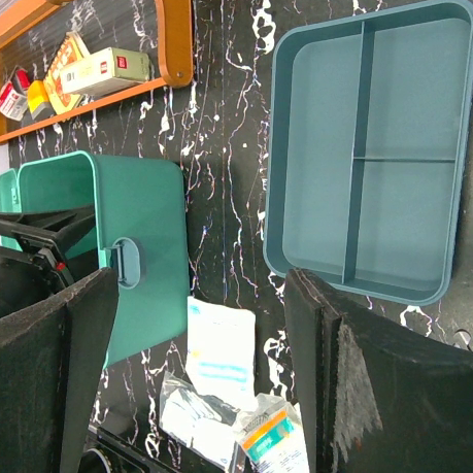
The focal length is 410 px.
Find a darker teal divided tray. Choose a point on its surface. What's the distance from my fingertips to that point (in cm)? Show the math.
Where the fingertips would meet: at (200, 275), depth: about 14.9 cm
Darker teal divided tray: at (371, 89), depth: about 33.0 cm
Ahead = object depth - fingertip depth = 33.0 - 14.9 = 18.1 cm
Right of the fingertips: about 13.0 cm
Down from the fingertips: about -13.2 cm
Distance = sqrt(ahead^2 + right^2 + down^2) = sqrt(18.1^2 + 13.0^2 + (-13.2)^2) = 25.9 cm
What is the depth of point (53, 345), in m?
0.088
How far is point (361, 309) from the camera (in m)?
0.099
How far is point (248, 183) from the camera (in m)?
0.416
